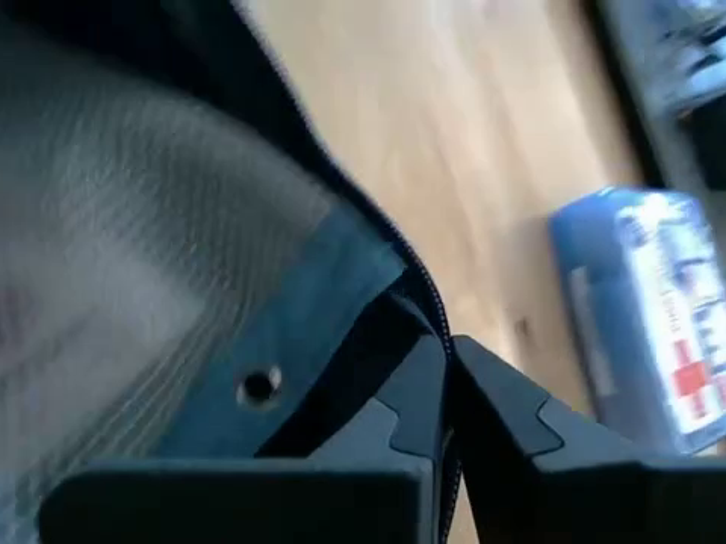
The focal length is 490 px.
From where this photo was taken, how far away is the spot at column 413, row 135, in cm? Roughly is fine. I'd estimate 26 centimetres.
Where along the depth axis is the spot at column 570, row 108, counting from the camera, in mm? Approximately 360 millimetres.
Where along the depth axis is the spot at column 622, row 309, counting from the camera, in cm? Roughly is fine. The depth is 26 centimetres.
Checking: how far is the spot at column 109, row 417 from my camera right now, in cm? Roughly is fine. Looks like 14 centimetres.
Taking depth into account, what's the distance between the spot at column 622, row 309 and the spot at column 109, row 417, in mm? About 250 millimetres, straight-line.
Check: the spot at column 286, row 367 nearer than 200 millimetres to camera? Yes
